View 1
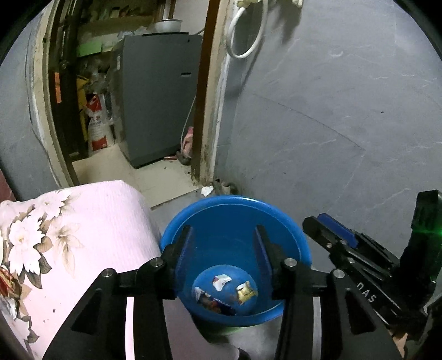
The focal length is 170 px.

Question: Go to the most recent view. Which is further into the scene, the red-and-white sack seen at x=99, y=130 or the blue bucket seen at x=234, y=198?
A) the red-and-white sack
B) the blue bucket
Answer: A

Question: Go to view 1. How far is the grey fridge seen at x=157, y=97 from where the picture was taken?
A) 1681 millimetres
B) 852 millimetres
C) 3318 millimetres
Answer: B

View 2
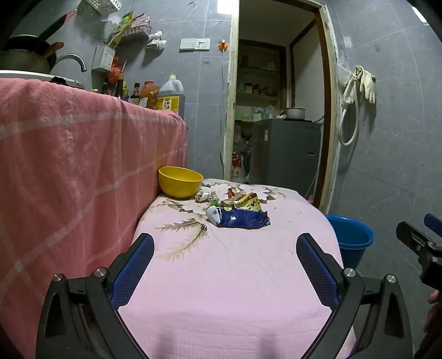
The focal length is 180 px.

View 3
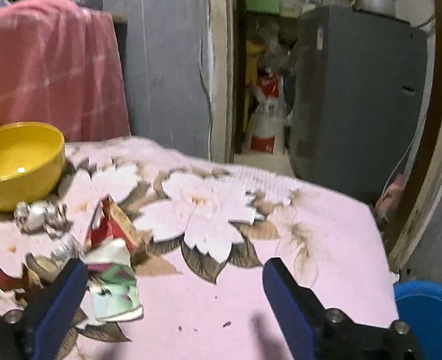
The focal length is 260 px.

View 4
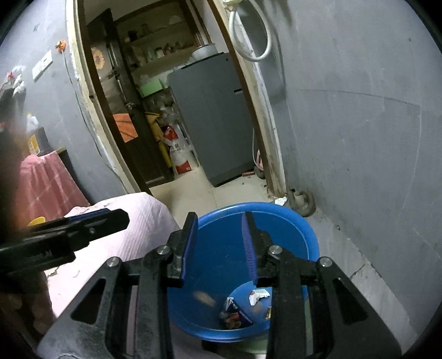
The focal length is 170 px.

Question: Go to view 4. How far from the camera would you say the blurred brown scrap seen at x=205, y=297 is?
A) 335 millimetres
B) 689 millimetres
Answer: A

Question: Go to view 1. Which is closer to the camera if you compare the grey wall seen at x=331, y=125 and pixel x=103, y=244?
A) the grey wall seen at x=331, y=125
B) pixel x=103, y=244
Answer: B

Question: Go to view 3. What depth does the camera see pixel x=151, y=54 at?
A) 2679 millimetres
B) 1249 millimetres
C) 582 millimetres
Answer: C

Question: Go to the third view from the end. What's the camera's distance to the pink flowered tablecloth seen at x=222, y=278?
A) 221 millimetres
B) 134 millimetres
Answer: A

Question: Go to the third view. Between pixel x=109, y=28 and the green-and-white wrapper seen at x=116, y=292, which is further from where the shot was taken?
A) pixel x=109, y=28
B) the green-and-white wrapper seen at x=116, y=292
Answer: A

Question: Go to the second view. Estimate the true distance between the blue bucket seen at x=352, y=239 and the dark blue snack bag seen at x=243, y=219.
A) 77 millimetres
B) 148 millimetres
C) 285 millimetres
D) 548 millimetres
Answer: D

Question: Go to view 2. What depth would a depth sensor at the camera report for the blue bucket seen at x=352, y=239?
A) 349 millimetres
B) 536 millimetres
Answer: B

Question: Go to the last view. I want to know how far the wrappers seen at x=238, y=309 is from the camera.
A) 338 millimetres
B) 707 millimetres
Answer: A

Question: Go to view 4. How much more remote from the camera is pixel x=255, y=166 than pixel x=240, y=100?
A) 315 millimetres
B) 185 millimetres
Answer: B

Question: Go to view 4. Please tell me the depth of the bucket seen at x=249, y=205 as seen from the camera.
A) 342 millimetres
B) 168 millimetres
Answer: A

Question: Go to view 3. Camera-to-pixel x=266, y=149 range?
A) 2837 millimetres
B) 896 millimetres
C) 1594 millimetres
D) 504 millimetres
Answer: C

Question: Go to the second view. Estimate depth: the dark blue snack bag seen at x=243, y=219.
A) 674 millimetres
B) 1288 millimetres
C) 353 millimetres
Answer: C

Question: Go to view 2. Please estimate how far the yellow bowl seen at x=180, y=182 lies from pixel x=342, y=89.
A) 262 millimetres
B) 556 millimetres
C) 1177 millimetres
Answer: C

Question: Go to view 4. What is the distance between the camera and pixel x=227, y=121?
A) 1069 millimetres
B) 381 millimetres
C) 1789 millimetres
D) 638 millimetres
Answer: A

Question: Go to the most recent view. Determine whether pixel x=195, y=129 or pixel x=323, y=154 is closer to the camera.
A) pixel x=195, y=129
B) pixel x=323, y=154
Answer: B

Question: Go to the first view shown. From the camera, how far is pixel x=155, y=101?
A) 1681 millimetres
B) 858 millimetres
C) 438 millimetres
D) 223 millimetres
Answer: B

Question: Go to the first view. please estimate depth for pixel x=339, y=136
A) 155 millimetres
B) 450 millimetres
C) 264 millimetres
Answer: B

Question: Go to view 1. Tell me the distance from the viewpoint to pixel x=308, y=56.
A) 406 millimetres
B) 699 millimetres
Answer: A

